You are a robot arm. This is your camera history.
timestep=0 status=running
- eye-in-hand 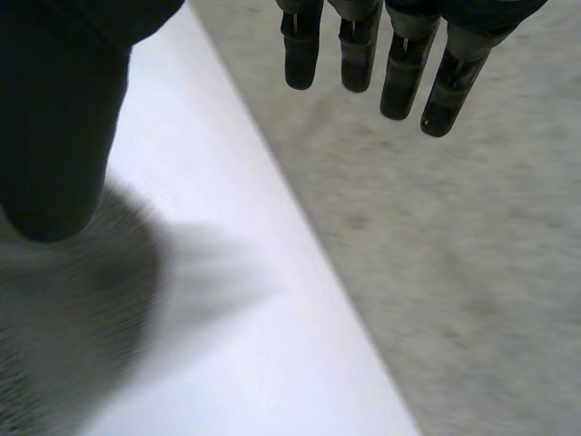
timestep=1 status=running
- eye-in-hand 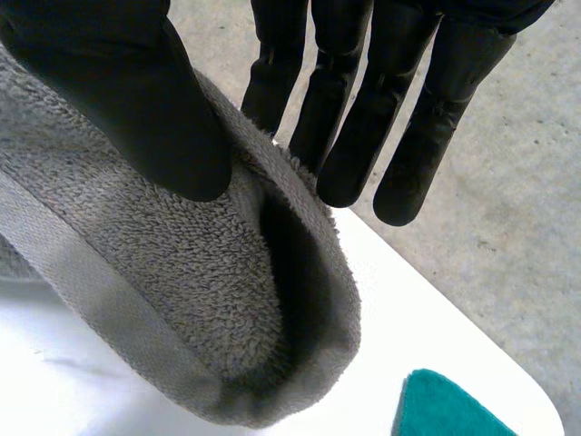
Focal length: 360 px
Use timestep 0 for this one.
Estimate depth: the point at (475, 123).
483 millimetres
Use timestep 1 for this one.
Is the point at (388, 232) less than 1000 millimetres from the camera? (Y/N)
Y
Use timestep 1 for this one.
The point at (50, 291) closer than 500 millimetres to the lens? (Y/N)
Y
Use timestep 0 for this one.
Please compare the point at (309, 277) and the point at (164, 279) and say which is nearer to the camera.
The point at (164, 279)
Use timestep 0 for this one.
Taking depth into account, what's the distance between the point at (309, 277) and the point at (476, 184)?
258 millimetres
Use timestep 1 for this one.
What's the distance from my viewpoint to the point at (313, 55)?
629 millimetres
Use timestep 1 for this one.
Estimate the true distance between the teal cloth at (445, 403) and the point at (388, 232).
343 millimetres
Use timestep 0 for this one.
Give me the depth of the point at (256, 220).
418 millimetres
